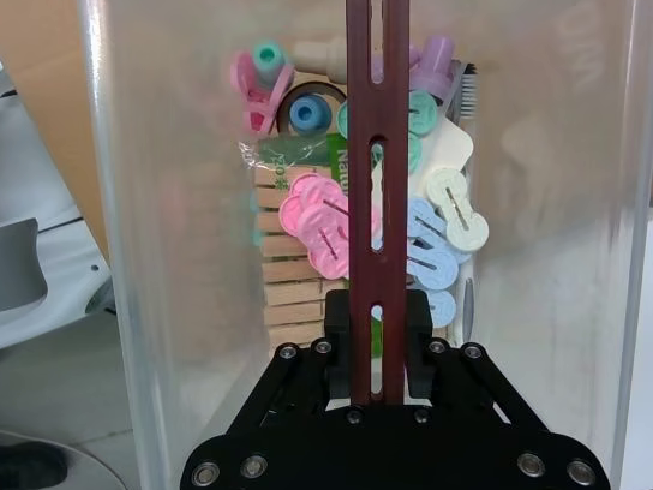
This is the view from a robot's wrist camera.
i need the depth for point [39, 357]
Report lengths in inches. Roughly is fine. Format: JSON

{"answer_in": 42}

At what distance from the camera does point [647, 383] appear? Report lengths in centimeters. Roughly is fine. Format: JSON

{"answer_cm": 47}

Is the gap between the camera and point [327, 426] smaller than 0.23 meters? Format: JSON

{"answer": true}

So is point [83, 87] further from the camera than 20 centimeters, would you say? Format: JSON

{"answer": true}

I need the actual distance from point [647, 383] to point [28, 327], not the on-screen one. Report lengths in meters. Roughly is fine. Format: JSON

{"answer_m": 0.87}

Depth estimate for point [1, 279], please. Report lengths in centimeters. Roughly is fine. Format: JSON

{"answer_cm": 44}

